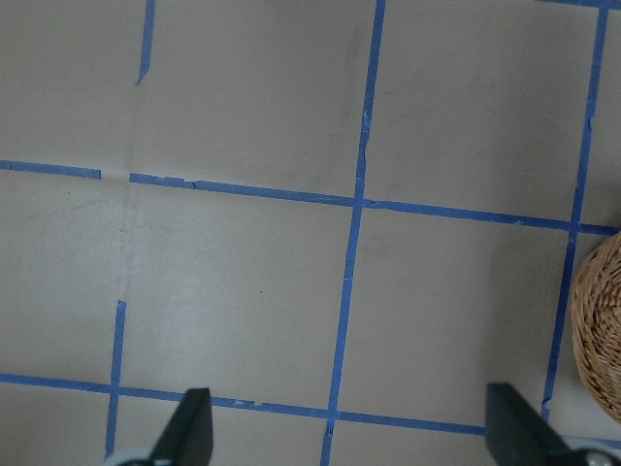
I want the depth gap: how far behind the spot at (511,448) is the spot at (508,297)?
approximately 372 mm
What's the length of the vector from the spot at (244,151) to the spot at (380,214)?
approximately 163 mm
How far is the spot at (139,413) from the spot at (557,418)?
approximately 473 mm
Where along the depth axis is the spot at (557,418), counting from the camera?
approximately 508 mm
Find out if the spot at (244,151) is farther than 300 mm from the camera
yes
If I'm looking through this camera, how far away is the spot at (380,214)?
approximately 492 mm
Depth to the spot at (139,413), please.
approximately 510 mm
